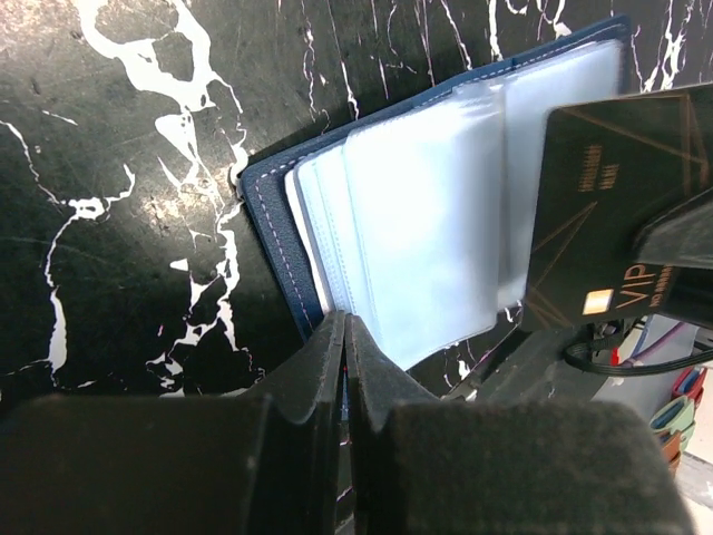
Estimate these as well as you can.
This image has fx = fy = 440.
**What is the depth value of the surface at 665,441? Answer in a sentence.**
Looking through the camera, the surface at 665,441 is about 521 mm away.

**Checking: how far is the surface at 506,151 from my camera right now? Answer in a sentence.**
The surface at 506,151 has a depth from the camera of 152 mm.

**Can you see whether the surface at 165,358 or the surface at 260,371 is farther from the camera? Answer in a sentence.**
Given the surface at 165,358 and the surface at 260,371, the farther one from the lens is the surface at 260,371.

